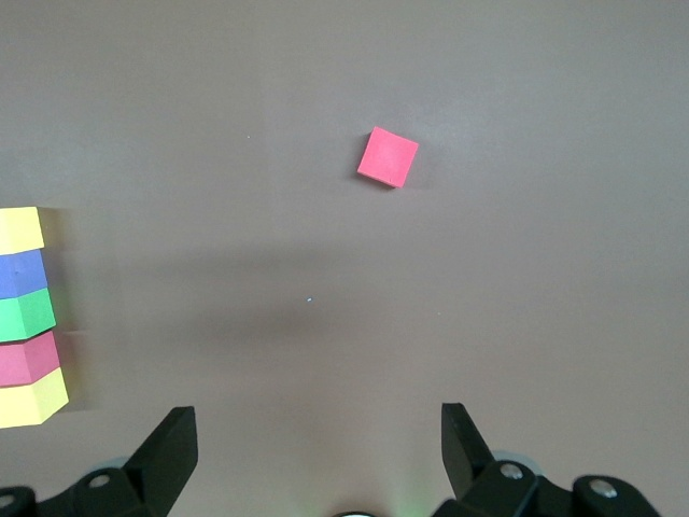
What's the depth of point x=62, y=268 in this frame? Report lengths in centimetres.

61.4 centimetres

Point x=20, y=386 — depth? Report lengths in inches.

22.9 inches

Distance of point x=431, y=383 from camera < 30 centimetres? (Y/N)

N

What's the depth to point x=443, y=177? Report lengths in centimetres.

58.9 centimetres

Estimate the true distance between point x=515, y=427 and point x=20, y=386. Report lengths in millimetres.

736 millimetres

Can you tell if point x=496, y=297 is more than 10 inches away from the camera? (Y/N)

Y

